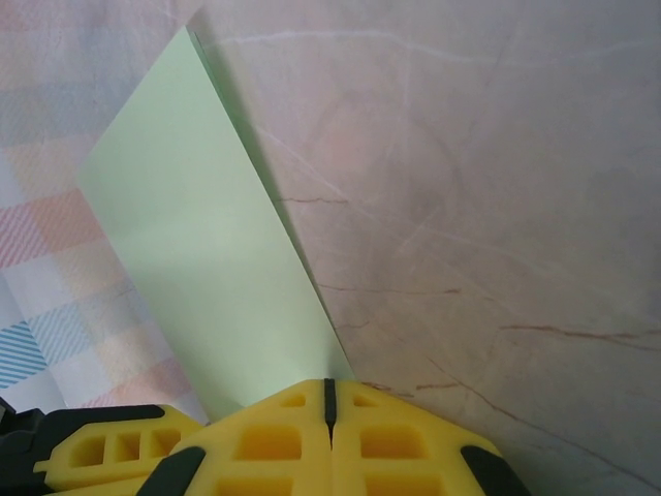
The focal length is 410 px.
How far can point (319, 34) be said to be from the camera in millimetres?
62

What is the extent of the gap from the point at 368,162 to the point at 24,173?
26.1 centimetres

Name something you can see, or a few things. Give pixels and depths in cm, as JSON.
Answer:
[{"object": "green sheet", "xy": [196, 258], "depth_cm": 11.8}]

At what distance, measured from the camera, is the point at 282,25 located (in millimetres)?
66

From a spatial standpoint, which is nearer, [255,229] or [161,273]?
[255,229]

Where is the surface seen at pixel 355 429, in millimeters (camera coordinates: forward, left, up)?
(68, -5, -30)

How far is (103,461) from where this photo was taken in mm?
132

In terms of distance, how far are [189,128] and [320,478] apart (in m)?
0.079

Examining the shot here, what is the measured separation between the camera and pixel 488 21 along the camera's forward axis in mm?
46

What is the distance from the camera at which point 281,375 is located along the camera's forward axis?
0.109m

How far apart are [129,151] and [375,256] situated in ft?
0.304

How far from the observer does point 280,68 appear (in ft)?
0.229

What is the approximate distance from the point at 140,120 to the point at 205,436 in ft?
0.281

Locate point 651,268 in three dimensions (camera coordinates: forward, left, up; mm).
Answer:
(43, -35, -2)

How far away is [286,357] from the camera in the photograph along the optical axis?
10.4cm

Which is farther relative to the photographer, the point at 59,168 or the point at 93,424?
the point at 59,168

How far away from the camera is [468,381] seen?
0.218 ft

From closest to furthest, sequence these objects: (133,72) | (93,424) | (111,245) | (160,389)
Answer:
(133,72), (93,424), (111,245), (160,389)
